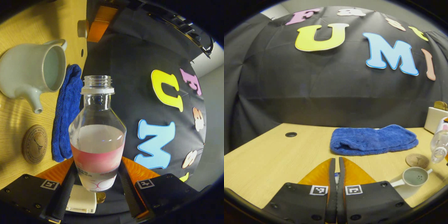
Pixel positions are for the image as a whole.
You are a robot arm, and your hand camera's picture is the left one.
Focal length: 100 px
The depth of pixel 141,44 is 70.6 cm.
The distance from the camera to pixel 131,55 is 63.7 cm.
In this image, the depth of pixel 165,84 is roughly 66.5 cm.
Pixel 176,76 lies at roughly 72.7 cm from the camera.
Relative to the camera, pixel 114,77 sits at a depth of 58.6 cm.
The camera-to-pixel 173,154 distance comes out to 56.4 cm.
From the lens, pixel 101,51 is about 57.1 cm away.
